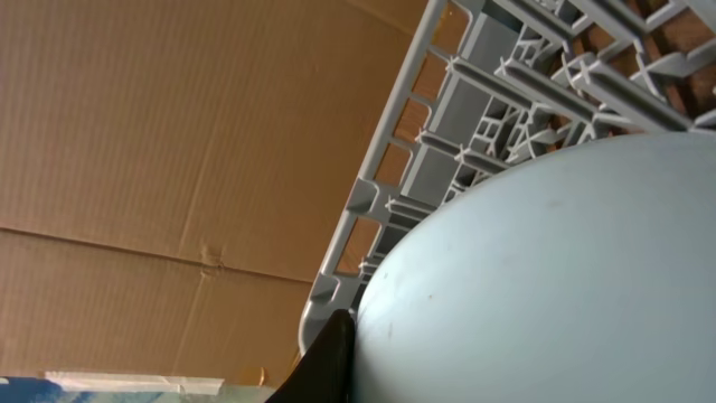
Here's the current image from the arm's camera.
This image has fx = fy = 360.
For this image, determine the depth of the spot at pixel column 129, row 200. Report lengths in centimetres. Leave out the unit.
43.9
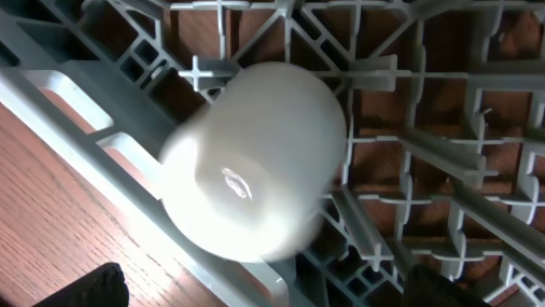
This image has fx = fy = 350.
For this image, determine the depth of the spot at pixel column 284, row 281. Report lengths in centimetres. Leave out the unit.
17.9
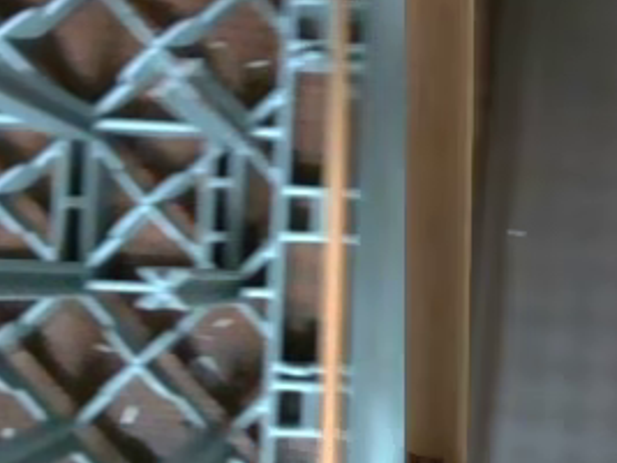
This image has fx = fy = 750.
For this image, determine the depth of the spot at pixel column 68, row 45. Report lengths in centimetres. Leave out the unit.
28.0
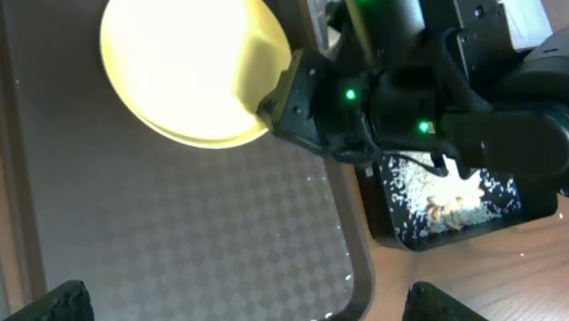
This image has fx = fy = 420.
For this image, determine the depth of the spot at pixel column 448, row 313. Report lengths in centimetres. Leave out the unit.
8.0
